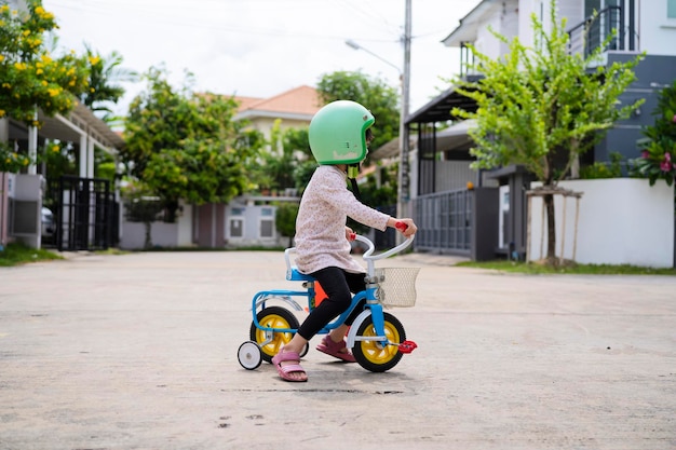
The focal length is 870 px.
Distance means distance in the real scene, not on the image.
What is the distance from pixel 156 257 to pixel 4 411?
73.4ft

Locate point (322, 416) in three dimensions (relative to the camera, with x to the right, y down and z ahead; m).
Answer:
(-0.07, 0.84, 3.85)

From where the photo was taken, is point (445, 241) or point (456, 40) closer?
point (445, 241)

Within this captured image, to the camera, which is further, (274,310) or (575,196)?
(575,196)

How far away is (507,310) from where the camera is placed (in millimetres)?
9172

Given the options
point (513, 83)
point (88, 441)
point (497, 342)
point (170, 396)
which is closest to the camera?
point (88, 441)

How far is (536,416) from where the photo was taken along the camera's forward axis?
3916 mm

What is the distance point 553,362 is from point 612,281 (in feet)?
29.6

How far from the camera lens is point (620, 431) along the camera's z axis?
3.65 m

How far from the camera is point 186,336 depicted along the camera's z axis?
6668 mm

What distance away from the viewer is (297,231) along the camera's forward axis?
495cm

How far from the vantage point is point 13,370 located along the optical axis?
499 cm

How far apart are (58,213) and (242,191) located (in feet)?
43.9

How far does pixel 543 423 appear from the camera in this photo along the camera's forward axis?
3760mm

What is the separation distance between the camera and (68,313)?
827 cm

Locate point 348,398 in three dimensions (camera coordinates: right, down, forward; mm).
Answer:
(50, 847, 4258)

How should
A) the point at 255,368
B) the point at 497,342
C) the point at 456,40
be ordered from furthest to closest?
the point at 456,40
the point at 497,342
the point at 255,368

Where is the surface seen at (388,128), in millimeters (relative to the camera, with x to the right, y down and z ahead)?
(2472, -4731, 43031)

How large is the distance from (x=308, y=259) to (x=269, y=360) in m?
0.77

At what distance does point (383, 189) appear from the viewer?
36469mm

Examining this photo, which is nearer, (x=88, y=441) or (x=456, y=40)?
(x=88, y=441)

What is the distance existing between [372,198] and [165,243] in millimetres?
8961

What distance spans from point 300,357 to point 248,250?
30913mm
